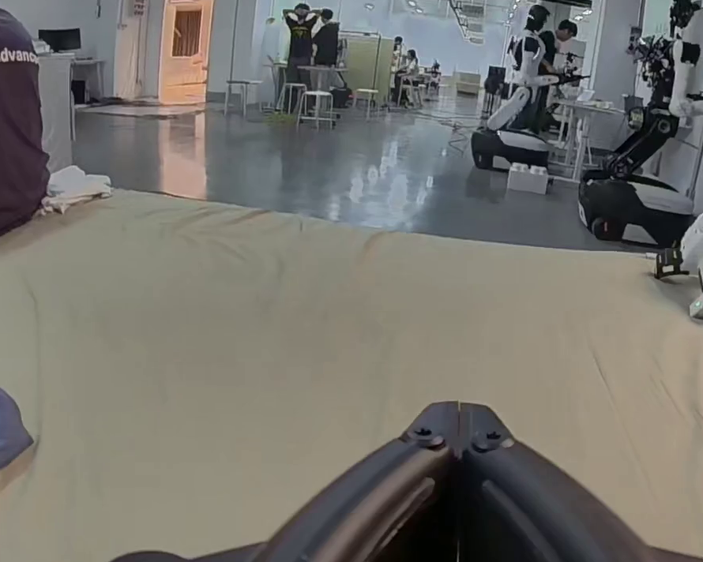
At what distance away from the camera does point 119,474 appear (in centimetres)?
36.8

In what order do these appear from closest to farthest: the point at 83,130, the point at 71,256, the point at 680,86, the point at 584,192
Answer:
the point at 71,256
the point at 680,86
the point at 584,192
the point at 83,130

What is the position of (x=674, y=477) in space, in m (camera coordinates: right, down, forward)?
(0.303, 0.215, 0.344)

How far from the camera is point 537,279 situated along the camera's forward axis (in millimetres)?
765

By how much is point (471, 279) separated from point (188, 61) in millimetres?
7416

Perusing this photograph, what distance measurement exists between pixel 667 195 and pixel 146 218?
2.54 m

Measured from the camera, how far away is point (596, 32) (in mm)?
4260

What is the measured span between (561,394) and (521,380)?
0.05 m

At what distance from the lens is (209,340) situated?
1.877 ft

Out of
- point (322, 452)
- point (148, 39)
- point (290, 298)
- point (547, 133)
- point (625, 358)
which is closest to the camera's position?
point (322, 452)

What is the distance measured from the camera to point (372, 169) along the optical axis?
11.968 ft

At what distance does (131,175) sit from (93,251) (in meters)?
2.84

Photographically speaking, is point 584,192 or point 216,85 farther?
point 216,85

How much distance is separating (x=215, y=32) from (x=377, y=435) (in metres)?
7.30

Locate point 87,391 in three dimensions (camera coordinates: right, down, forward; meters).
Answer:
(-0.302, 0.131, 0.456)

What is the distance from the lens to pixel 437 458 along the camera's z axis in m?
0.09

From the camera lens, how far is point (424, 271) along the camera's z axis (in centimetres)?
78.9

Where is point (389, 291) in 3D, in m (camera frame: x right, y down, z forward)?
(0.059, 0.017, 0.712)

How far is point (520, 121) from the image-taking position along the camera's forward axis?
11.892ft

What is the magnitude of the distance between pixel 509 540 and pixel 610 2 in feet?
19.71

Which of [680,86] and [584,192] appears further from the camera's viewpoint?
[584,192]

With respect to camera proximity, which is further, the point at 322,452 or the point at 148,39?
the point at 148,39

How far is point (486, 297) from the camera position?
700 mm
